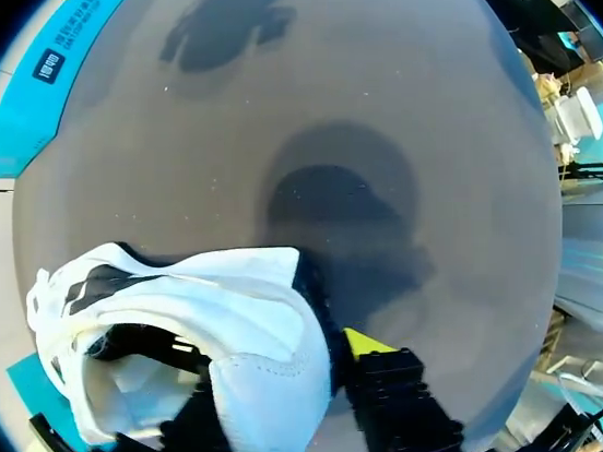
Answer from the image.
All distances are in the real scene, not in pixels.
How far apart, point to point, are the spot at pixel column 263, row 121 and the spot at pixel column 290, row 98? around 0.025 metres
Which one is deeper in the image, the spot at pixel column 164, row 286 or the spot at pixel column 420, row 142? the spot at pixel column 420, row 142
How far does the spot at pixel column 263, row 121 lie from the point of view of this shot? around 0.147 metres
Estimate the camera's range to the spot at pixel column 231, row 245. around 0.150 metres
Camera-to-spot at pixel column 331, row 429 range? around 0.147 metres
